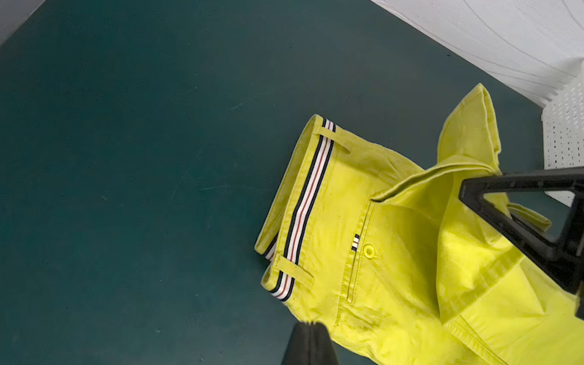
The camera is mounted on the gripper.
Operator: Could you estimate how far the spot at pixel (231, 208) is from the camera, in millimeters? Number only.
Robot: 346
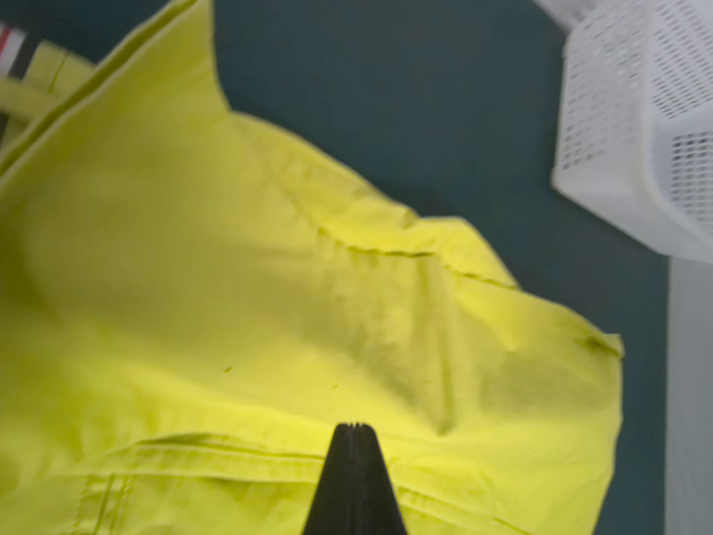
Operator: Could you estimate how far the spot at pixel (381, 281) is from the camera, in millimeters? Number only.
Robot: 229
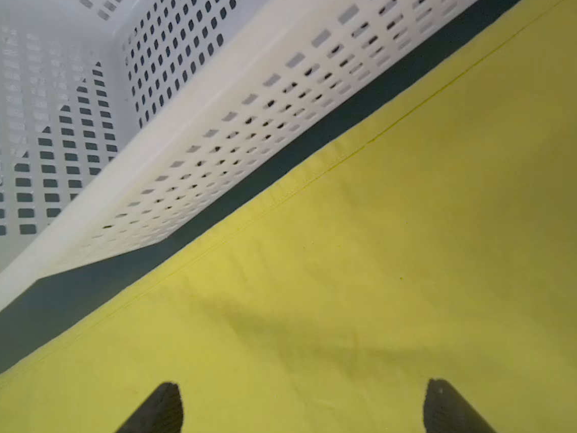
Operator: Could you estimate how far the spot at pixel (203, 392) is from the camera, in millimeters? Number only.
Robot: 218
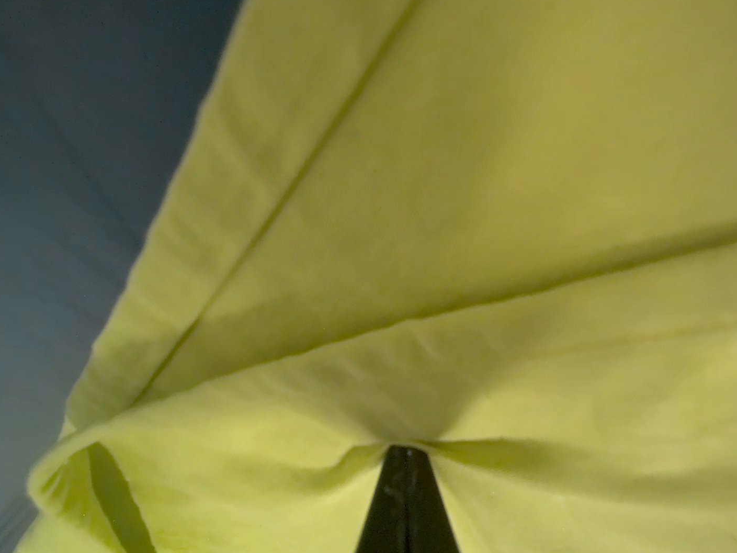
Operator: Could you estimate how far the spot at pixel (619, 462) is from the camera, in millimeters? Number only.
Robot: 80
